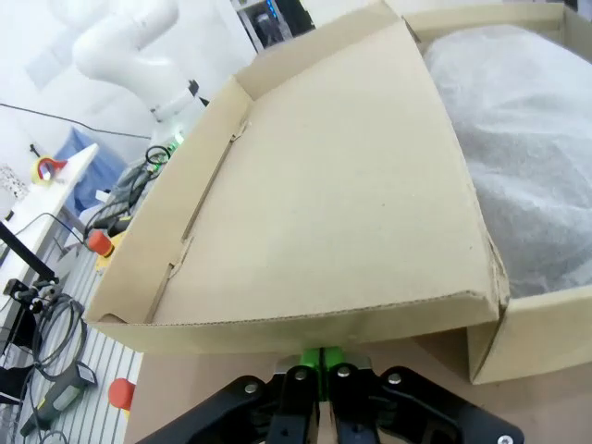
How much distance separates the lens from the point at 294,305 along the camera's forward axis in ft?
0.442

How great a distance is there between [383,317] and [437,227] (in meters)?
0.043

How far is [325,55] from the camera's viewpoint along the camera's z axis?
333 mm

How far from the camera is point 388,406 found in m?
0.085

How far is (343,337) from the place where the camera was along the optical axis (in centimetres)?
10.9

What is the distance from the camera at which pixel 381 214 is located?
14.1 cm

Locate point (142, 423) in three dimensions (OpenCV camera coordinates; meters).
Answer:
(-0.126, 0.167, 0.245)

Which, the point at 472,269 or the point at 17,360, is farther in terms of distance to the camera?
the point at 17,360

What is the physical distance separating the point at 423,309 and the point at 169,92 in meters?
0.733

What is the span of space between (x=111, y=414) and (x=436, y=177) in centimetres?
50.3

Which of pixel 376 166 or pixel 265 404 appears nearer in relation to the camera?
pixel 265 404

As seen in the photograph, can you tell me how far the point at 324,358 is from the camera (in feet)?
0.363

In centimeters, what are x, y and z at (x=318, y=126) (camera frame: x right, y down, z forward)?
(2.3, -7.5, 23.1)

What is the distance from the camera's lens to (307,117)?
252mm

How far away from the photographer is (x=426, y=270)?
0.108 meters

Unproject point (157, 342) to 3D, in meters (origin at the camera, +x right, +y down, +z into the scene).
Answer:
(-0.062, 0.053, 0.150)

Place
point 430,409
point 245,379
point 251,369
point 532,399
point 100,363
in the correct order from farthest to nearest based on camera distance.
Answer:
point 100,363, point 251,369, point 532,399, point 245,379, point 430,409

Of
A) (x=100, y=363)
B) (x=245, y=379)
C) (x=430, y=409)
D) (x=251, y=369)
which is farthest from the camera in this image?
(x=100, y=363)

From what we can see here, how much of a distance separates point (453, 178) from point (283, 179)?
0.366ft

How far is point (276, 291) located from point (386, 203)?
0.203ft

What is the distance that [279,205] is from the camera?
19.3 centimetres

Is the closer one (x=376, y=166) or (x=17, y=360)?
(x=376, y=166)
